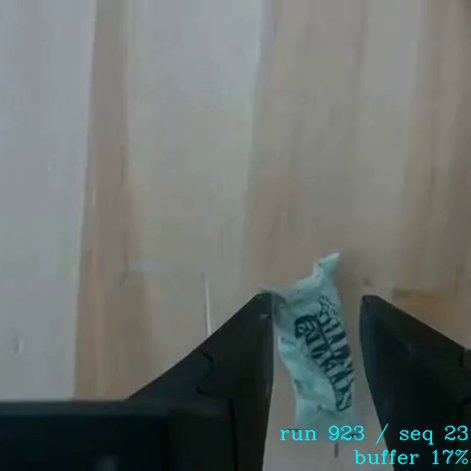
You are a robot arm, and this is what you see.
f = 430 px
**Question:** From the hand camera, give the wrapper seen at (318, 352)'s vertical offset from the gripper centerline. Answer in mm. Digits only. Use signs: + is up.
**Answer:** -12

